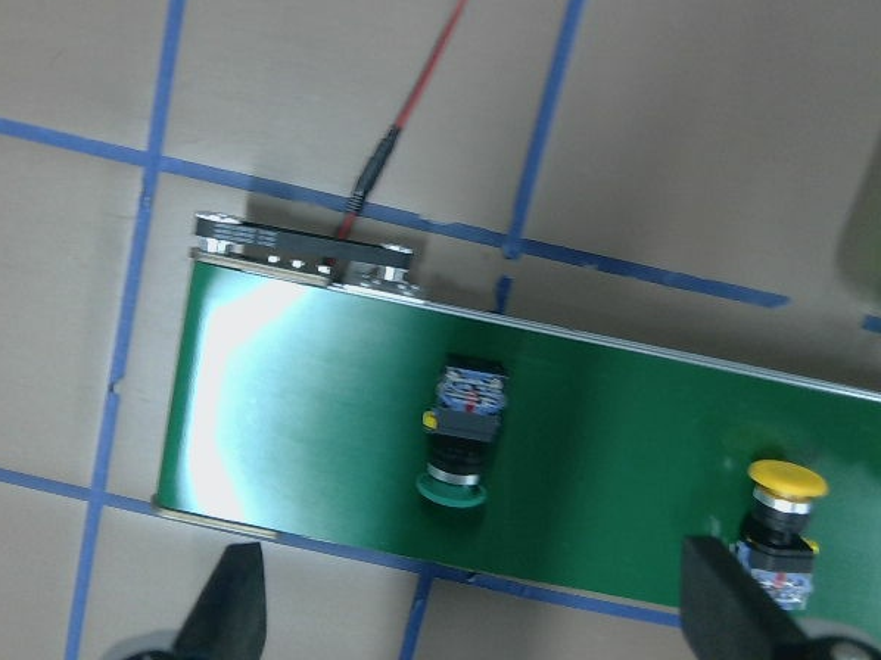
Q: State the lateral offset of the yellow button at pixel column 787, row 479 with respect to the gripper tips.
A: Right: 19.2 cm.
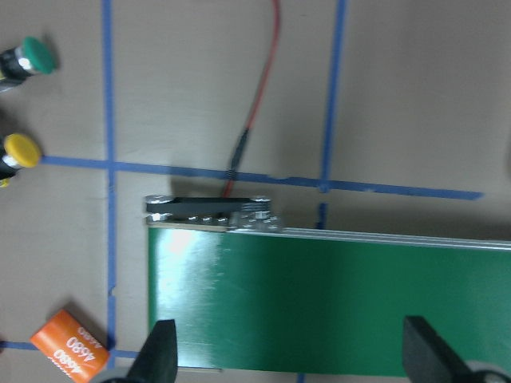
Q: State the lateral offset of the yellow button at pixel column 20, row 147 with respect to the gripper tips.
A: Left: 26.0 cm.
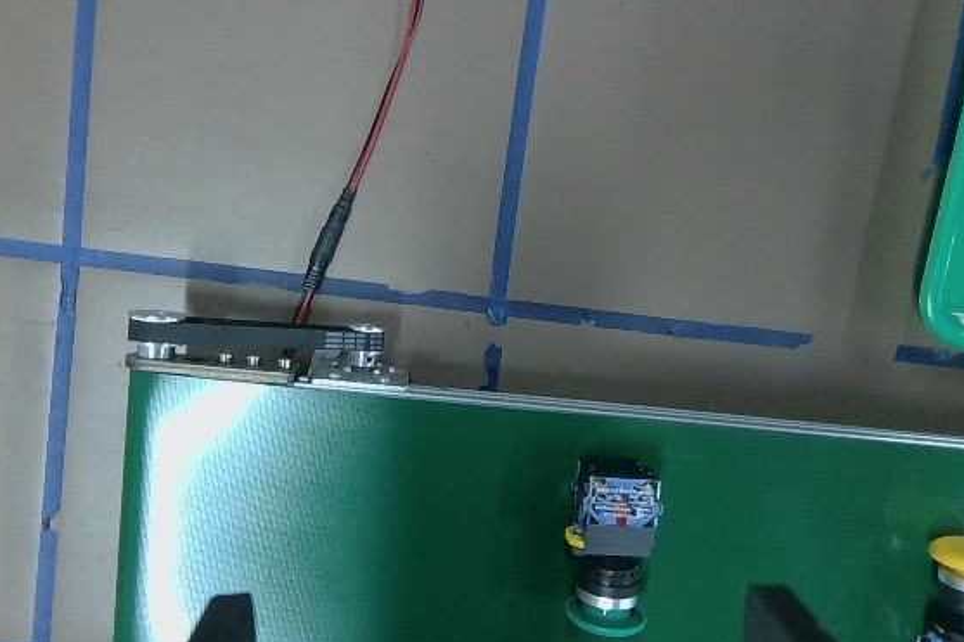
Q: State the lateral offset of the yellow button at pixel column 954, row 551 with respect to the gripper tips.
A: Right: 24.9 cm.
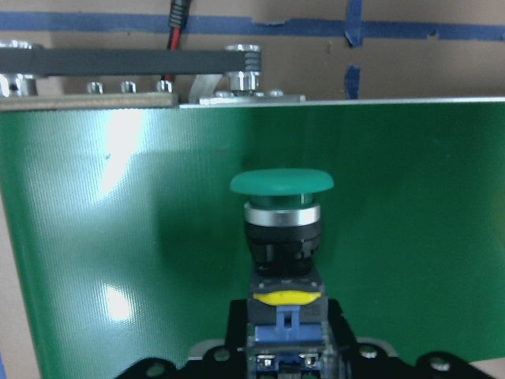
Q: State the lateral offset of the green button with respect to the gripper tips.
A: Left: 0.4 cm.
